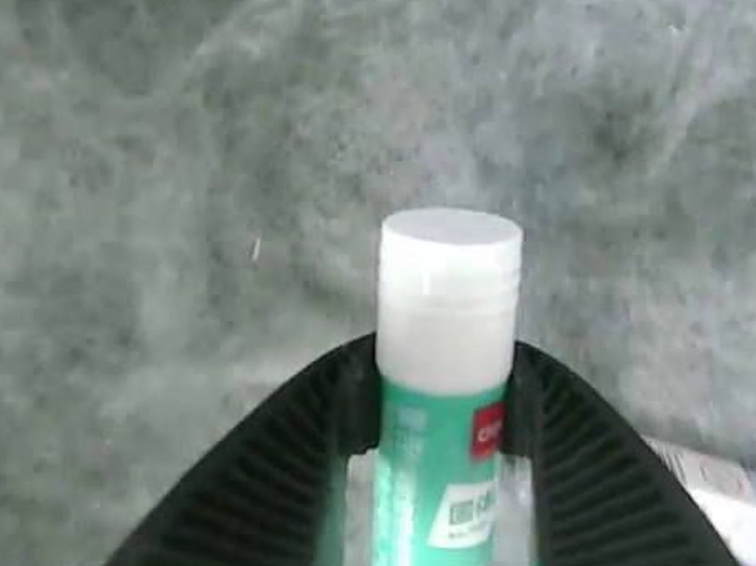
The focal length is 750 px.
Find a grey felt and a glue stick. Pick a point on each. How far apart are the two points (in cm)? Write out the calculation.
Grey felt: pixel (711, 62), depth ≈ 13.5 cm
Glue stick: pixel (448, 283), depth ≈ 11.3 cm
Offset in the image plane ≈ 6.0 cm
Depth offset = 13.5 − 11.3 = 2.2 cm
Straight-line distance = √(offset in the image plane² + depth offset²) = √(6.0² + 2.2²) = 6.4 cm
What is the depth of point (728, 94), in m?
0.137
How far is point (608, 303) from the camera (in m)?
0.158
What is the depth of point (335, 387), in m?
0.119
